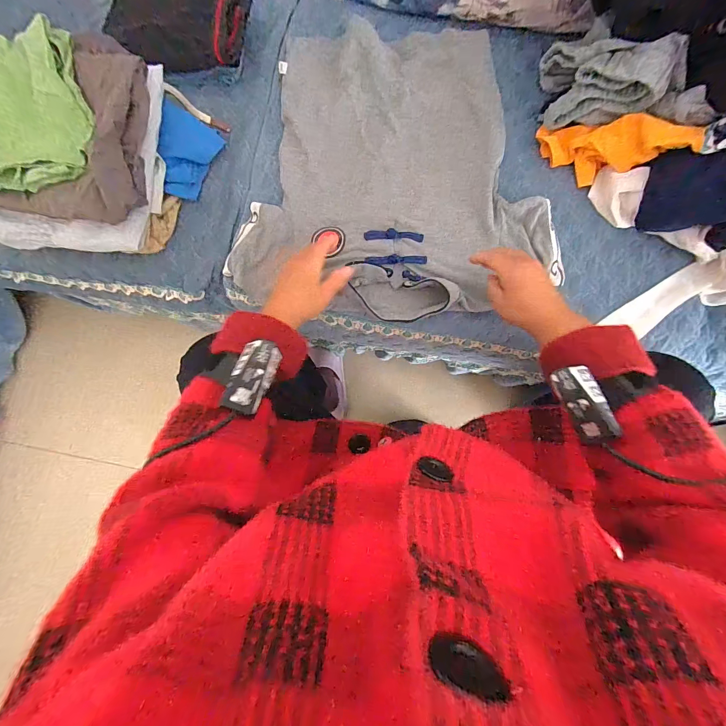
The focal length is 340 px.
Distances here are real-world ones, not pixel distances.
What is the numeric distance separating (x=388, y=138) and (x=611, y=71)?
303mm

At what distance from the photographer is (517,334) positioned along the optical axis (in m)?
0.488

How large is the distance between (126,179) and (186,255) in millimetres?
115

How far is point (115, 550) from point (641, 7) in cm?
82.0

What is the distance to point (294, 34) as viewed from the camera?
0.587m

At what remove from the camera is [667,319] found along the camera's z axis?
46.9cm

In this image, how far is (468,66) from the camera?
0.533 m

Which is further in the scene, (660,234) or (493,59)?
(493,59)

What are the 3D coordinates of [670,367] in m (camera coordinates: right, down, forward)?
(0.396, 0.004, 0.432)

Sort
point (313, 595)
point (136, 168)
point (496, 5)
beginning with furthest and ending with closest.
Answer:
point (496, 5) → point (136, 168) → point (313, 595)

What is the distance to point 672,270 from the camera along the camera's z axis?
47.7 cm

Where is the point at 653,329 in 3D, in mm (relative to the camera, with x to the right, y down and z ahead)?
(410, -49, 471)

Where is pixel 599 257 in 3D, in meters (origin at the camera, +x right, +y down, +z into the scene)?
(0.346, -0.155, 0.487)

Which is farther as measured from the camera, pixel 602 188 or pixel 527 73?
pixel 527 73

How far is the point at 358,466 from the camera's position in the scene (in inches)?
11.97

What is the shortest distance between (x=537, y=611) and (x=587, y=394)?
0.196 meters

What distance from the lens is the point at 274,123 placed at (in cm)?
56.3

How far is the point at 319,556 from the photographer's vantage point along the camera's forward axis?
8.85 inches

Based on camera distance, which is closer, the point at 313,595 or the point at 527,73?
the point at 313,595

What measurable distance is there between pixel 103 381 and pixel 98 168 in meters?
0.874

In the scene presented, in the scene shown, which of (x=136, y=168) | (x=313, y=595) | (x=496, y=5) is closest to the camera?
(x=313, y=595)

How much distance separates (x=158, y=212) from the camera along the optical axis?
0.511 m

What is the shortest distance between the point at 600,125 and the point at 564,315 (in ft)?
1.094
